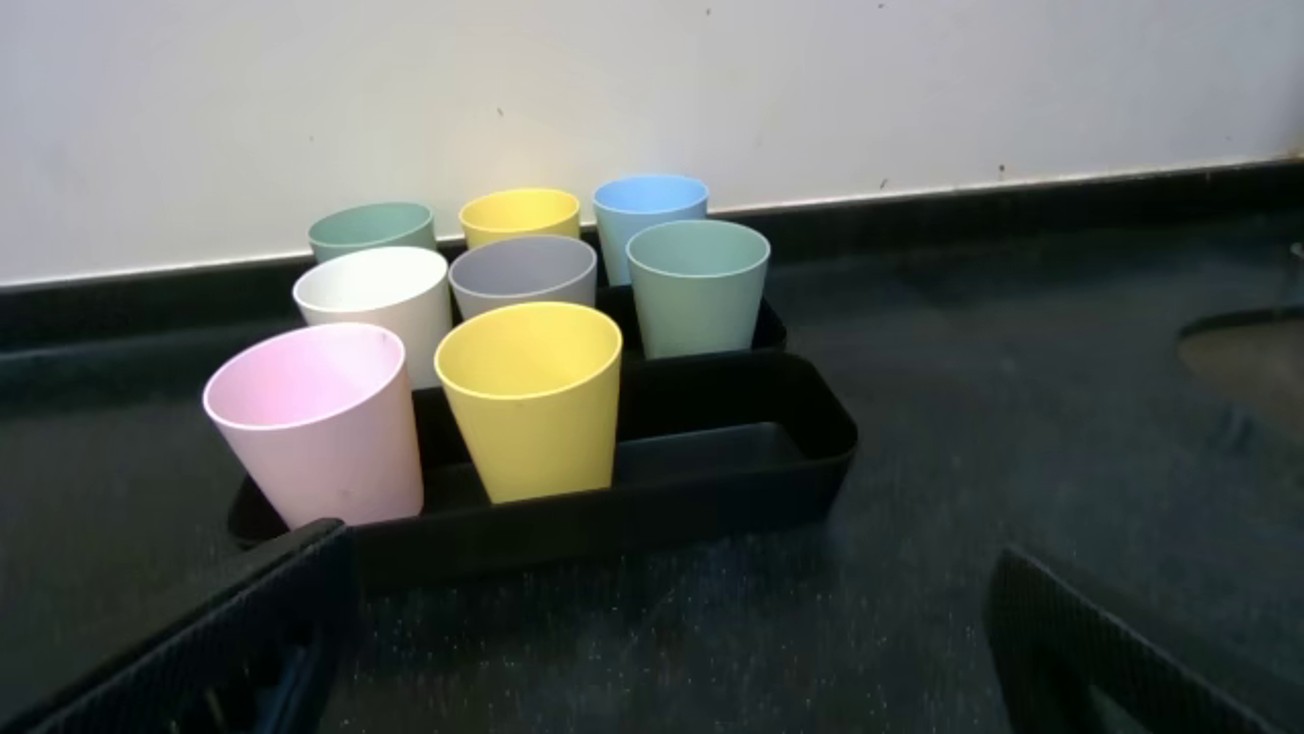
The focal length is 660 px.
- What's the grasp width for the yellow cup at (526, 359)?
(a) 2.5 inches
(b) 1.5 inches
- a
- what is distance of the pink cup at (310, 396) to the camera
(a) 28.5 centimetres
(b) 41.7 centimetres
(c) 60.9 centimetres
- a
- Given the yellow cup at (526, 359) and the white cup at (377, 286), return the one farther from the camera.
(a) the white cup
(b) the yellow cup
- a
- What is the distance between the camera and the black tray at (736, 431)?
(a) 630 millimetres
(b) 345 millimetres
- b
